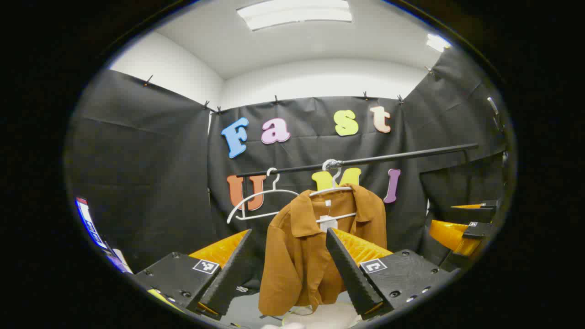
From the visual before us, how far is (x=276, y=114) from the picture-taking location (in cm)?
109.2

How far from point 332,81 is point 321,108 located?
2.564ft

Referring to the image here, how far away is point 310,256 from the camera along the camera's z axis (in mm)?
342

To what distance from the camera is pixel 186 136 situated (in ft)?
2.88

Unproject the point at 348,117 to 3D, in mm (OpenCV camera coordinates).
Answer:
(383, -410, 970)

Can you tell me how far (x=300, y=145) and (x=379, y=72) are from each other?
1.58 meters

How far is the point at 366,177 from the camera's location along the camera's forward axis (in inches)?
34.84

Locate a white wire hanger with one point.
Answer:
(336, 189)

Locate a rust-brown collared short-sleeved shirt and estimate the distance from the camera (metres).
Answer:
[315, 246], 0.341 metres

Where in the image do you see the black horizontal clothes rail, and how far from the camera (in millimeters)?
(366, 161), 342 millimeters

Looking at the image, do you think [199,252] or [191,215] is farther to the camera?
[191,215]

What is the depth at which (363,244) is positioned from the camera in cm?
10.2

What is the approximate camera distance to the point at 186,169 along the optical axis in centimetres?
84.8

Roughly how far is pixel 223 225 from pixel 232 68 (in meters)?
2.46

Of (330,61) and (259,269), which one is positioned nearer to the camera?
(259,269)

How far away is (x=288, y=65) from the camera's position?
161.4cm

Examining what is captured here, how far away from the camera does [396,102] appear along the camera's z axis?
85.7 centimetres

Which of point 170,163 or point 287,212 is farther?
point 170,163

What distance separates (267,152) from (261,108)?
1.491 feet

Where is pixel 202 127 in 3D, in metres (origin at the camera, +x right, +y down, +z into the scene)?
(-0.791, -0.382, 1.028)
